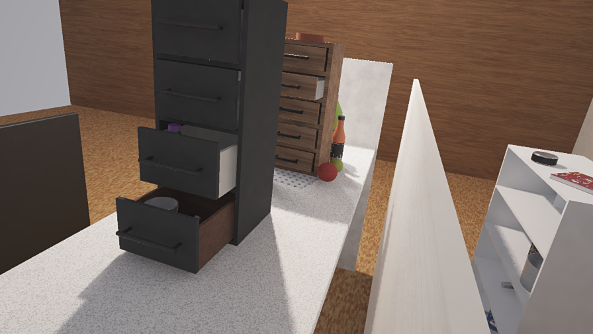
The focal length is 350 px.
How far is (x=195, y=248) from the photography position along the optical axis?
2.535ft

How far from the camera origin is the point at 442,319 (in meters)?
0.21

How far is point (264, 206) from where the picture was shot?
1076 millimetres

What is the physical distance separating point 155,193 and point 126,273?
0.697 feet

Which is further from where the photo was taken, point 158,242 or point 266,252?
point 266,252

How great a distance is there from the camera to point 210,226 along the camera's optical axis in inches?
32.20

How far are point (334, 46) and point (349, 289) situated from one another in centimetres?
140.6

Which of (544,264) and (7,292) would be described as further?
(544,264)

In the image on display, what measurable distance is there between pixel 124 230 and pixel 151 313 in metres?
0.21

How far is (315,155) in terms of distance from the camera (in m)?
1.48

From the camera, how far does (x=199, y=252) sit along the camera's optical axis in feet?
2.61

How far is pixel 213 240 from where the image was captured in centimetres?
84.7

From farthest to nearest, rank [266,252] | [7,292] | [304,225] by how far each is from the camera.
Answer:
[304,225], [266,252], [7,292]

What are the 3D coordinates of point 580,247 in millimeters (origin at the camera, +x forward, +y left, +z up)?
(1045, -838, -237)

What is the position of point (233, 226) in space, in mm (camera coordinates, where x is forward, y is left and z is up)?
(923, 163, -154)

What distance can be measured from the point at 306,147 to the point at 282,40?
0.56m

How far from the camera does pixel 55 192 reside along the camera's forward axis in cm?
211.8

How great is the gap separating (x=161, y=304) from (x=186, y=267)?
10.0 cm

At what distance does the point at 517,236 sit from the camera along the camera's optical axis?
5.325 feet

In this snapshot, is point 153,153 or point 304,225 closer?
point 153,153

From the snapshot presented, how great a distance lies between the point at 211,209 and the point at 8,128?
1468 mm

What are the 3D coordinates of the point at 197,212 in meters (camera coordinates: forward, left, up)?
(1.038, 0.290, -0.133)

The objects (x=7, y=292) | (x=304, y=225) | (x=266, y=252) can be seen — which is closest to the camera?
(x=7, y=292)
